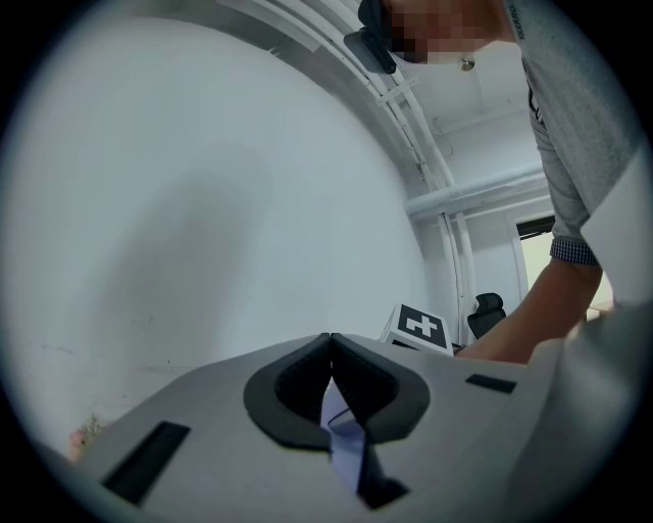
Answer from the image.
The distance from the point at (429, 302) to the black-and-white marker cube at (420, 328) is 1820 mm.
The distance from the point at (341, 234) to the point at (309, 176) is 244 mm.
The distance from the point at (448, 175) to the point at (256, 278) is 1677 mm.
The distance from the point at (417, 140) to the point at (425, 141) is 115 mm.
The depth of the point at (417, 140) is 1281 mm.
